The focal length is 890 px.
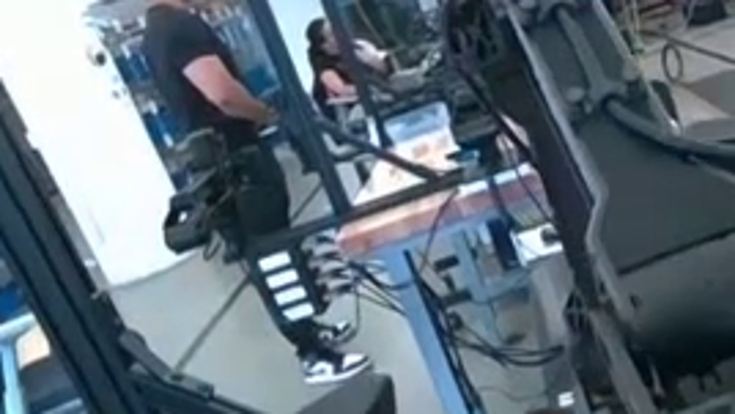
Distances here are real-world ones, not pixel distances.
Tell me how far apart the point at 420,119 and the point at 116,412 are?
6.772 feet

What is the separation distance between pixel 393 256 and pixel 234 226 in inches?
14.42

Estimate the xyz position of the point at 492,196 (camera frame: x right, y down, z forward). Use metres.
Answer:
(0.266, -0.023, 1.854)

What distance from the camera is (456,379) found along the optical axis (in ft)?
6.57

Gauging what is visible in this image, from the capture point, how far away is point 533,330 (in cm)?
276.3

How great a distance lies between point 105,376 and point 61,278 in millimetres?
76

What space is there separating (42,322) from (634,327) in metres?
0.50

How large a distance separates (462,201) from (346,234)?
0.892 ft

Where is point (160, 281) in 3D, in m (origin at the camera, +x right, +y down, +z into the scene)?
(-1.152, 0.437, 5.451)

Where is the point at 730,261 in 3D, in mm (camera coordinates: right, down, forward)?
(120, 18, 276)

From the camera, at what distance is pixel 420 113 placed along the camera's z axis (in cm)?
273.0

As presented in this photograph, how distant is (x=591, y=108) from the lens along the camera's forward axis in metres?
0.35

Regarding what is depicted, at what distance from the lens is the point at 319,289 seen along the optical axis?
2.06 m

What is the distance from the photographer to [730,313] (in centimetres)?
26.8

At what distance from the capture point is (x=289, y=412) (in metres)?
3.04

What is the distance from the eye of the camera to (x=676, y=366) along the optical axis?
27.0 cm

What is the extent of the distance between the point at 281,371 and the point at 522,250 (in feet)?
3.42

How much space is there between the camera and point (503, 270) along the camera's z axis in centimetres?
314.1
